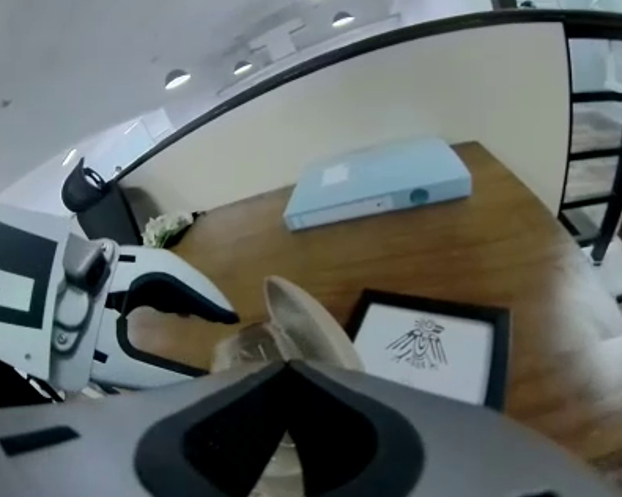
1. Judging from the image, how far is the spot at (452, 184) from the spot at (459, 96)?
Options: 27.7 centimeters | 14.7 centimeters
27.7 centimeters
2. How do the spot at (452, 184) and the spot at (394, 129) compare, which is closer to the camera?
Options: the spot at (452, 184) | the spot at (394, 129)
the spot at (452, 184)
3. Between the spot at (192, 132) and the spot at (459, 96), which is nearer the lens?
Options: the spot at (459, 96) | the spot at (192, 132)
the spot at (459, 96)
